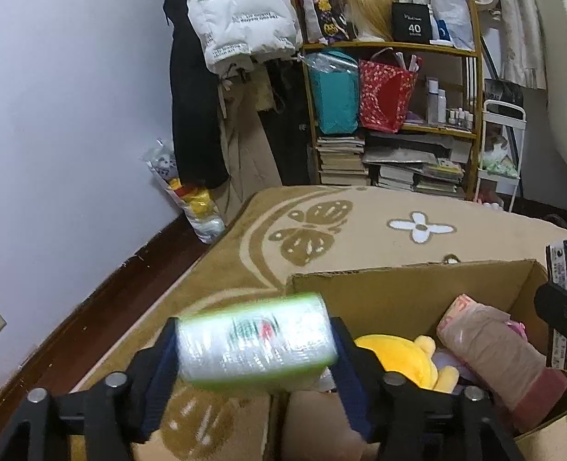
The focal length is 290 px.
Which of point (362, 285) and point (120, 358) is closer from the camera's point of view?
point (362, 285)

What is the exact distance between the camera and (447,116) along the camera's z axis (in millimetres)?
970

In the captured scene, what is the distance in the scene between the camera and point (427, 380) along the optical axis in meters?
0.167

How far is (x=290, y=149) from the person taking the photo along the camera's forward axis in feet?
3.882

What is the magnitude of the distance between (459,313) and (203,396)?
25.5 centimetres

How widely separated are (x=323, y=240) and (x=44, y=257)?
904mm

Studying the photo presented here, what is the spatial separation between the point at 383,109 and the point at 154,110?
897 mm

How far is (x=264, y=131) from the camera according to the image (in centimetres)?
107.8

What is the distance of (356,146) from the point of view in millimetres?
1063

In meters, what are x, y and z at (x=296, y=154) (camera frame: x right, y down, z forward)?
(0.061, -0.325, 1.191)

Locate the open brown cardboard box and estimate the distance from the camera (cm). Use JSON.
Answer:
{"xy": [398, 280], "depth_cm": 21.0}

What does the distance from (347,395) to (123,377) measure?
0.070 metres

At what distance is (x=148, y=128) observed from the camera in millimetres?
1026

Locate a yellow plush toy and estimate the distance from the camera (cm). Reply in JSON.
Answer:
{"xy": [402, 357], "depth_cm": 18.1}

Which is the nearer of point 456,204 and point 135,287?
point 456,204

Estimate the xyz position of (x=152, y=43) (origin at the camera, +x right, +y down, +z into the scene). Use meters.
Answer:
(-0.529, -0.814, 0.928)

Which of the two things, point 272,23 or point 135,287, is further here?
point 135,287

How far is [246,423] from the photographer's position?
0.215 m

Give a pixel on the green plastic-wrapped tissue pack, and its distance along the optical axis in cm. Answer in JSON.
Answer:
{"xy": [257, 345], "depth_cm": 9.3}

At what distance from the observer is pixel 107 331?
88.1 centimetres

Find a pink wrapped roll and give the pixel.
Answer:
[500, 364]
